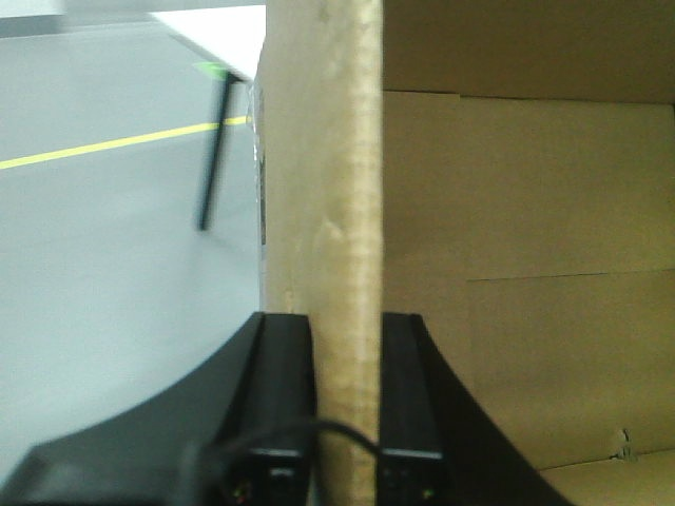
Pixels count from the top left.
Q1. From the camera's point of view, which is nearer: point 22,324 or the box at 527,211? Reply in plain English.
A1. In this photo, of point 22,324 and the box at 527,211, the one closer to the camera is the box at 527,211.

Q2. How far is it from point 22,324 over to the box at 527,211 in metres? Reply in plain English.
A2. From point 22,324 to the box at 527,211 it is 1.493 metres.

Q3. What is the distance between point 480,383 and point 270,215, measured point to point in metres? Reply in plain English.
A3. Measured in 3D, the distance from point 480,383 to point 270,215 is 0.211 metres.

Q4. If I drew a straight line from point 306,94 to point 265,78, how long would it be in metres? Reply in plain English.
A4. As the crow flies, point 306,94 to point 265,78 is 0.147 metres.

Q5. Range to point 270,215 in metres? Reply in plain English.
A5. Measured from the camera, point 270,215 is 0.207 metres away.

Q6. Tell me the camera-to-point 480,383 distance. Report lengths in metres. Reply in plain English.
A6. The camera is separated from point 480,383 by 0.342 metres.

